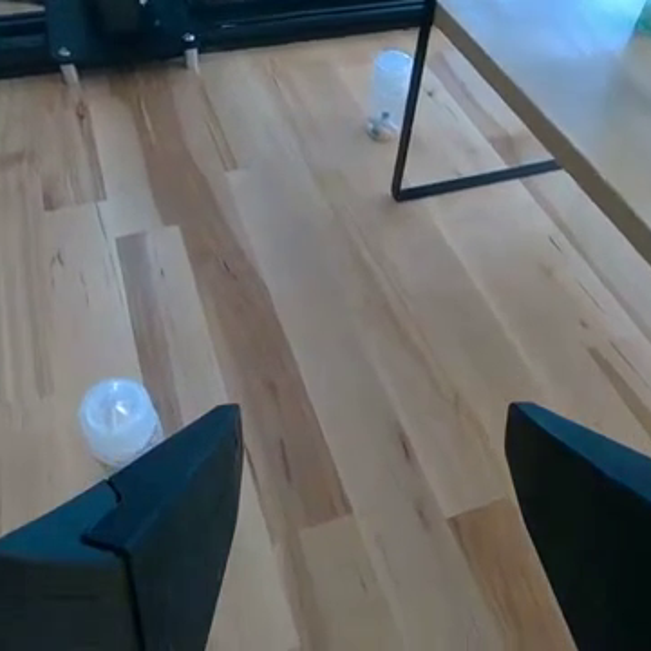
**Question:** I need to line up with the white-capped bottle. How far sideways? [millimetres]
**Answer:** 103 left

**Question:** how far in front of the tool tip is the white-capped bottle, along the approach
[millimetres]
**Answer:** 131

